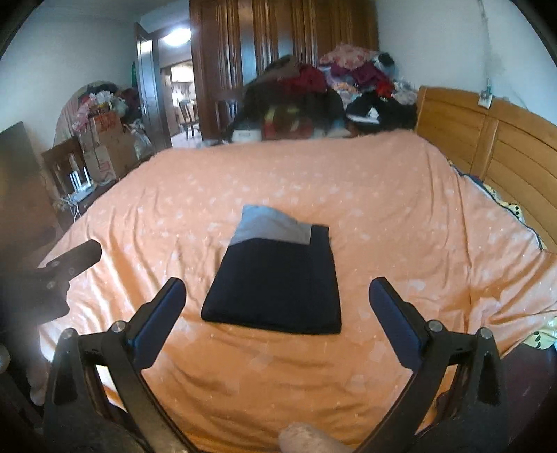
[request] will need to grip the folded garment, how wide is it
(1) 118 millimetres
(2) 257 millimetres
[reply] 2
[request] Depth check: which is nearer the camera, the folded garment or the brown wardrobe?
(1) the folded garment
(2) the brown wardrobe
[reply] 1
